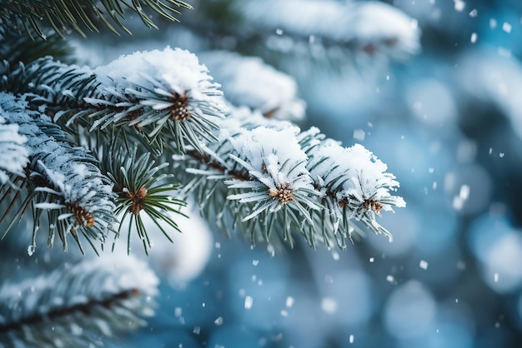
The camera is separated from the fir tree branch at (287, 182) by 43 cm.
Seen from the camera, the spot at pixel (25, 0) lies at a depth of 46 cm.
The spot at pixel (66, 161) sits 42 cm from the camera.
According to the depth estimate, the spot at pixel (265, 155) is 44 cm from the camera.
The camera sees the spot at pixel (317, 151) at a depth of 46 cm.
